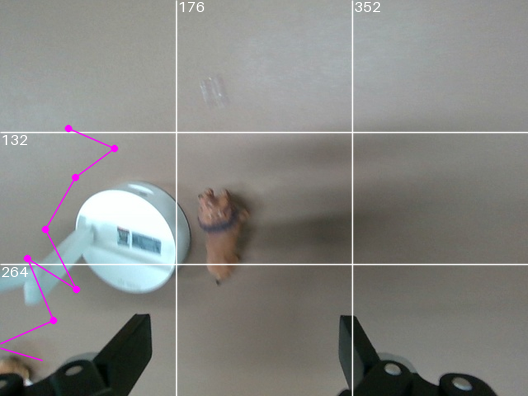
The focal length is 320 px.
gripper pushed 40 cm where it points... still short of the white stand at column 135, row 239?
no
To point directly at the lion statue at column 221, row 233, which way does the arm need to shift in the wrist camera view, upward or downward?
It has to go up to point at the lion statue at column 221, row 233.
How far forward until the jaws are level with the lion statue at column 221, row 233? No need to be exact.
12 cm forward.
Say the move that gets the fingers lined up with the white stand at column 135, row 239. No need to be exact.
Shift 13 cm to the left and 1 cm up.
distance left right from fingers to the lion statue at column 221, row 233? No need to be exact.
3 cm to the left.
